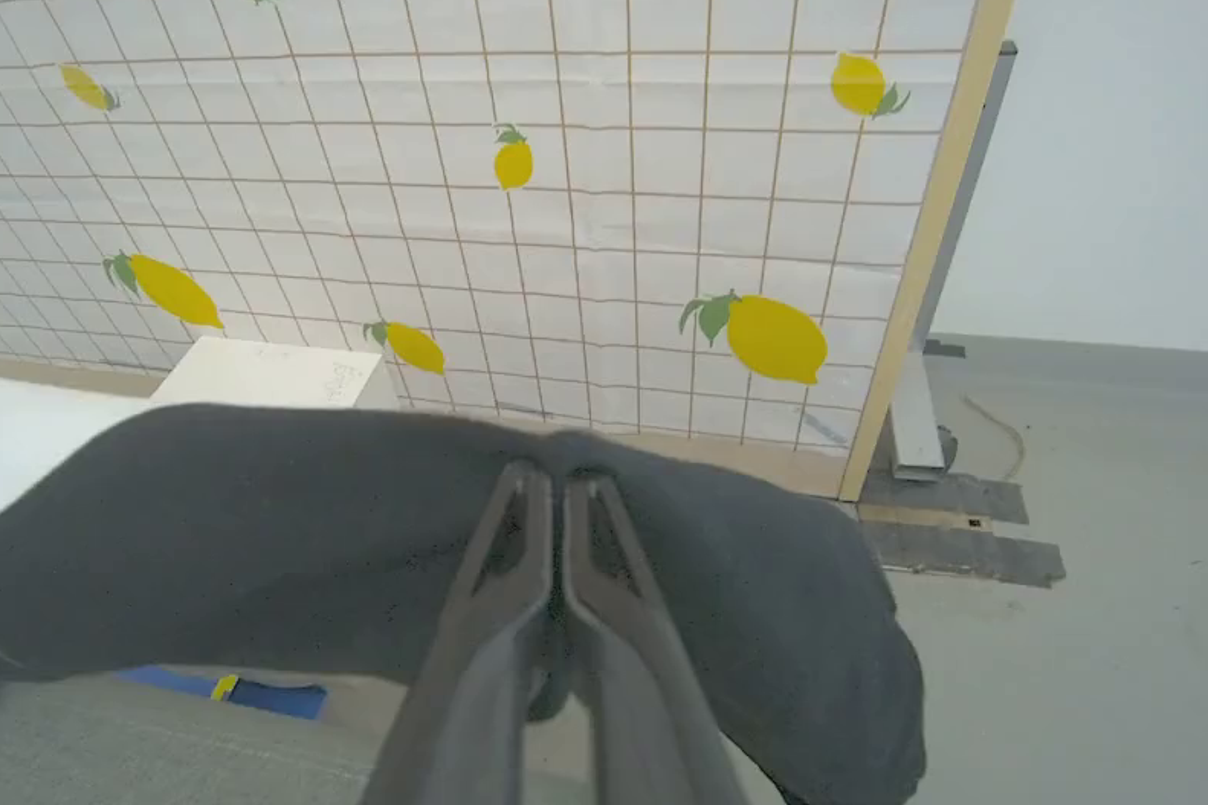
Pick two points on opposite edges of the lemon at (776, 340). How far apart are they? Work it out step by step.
Actual size ≈ 12.0 cm
Endpoints: (694, 299), (822, 363)
Size in pixels = √((822 - 694)² + (363 - 299)²) = 143 px
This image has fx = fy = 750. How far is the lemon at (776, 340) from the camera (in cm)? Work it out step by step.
Depth = focal length · actual size / size in pixels = 750 · 12.0 / 143 = 62.9 cm
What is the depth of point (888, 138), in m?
0.480
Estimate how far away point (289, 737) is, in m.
0.295
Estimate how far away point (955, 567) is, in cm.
67.6
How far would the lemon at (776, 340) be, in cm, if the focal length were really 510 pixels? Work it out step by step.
Depth = focal length · actual size / size in pixels = 510 · 12.0 / 143 = 42.8 cm
